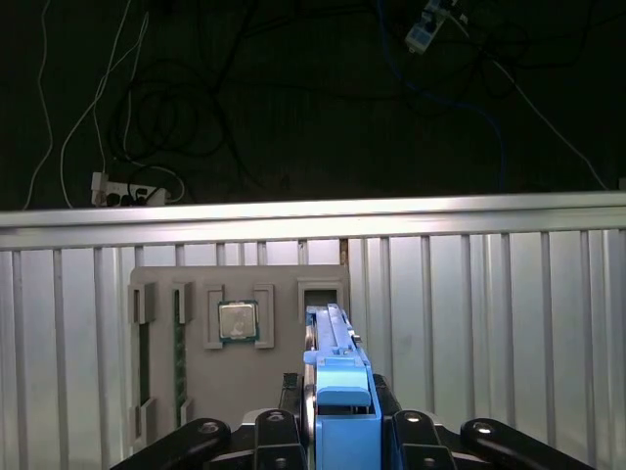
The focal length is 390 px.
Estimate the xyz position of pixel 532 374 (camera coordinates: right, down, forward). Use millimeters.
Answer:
(218, 134, 381)

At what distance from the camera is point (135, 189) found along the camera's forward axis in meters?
1.195

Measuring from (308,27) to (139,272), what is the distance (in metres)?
1.113

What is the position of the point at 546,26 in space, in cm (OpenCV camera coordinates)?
(74.6, -68.1, 122.3)

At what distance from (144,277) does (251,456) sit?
11.97 inches

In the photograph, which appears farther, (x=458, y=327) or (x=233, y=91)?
(x=233, y=91)

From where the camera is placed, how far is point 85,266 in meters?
0.374

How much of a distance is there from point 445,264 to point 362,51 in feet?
3.430

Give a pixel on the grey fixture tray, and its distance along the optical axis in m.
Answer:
(284, 288), 0.367 m

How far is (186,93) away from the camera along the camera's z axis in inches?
47.85

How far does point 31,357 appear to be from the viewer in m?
0.373

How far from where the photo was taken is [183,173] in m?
1.215

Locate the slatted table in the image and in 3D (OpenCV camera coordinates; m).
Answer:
(488, 313), at (0.173, 0.073, 0.380)

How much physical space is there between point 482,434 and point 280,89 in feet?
4.075

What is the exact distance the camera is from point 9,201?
1213mm

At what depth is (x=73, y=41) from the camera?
3.997ft

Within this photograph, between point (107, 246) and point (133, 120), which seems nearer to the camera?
point (107, 246)

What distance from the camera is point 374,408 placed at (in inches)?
4.76
